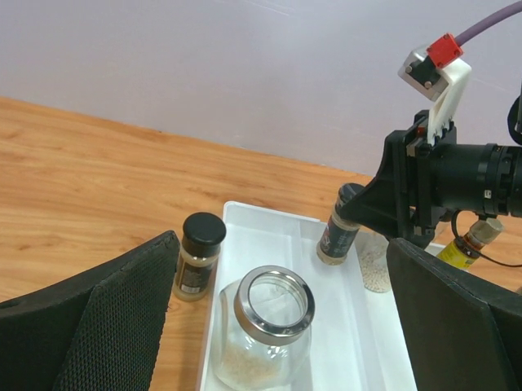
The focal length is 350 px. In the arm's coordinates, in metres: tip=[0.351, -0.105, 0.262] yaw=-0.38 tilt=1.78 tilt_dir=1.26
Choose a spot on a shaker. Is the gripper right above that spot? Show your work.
Shaker: pixel (338, 235)
Going straight down, the gripper lands: below the image
Error right in the image ≈ 0.106 m
Error up in the image ≈ 0.189 m
Image right, in the arm's axes = (cos(yaw), sin(yaw)) = (cos(-0.38), sin(-0.38)) = (0.929, -0.371)
Image up, in the arm's axes = (-sin(yaw), cos(yaw)) = (0.371, 0.929)
Move = error right · image right + error up · image up = 0.106 · (0.929, -0.371) + 0.189 · (0.371, 0.929) = (0.169, 0.136) m
Goal = tip + move = (0.351, -0.105) + (0.169, 0.136) = (0.520, 0.031) m
Length of the move = √(0.169² + 0.136²) = 0.217 m
Lined up (within 0.02 m)? 0.217 ≥ 0.02, so no
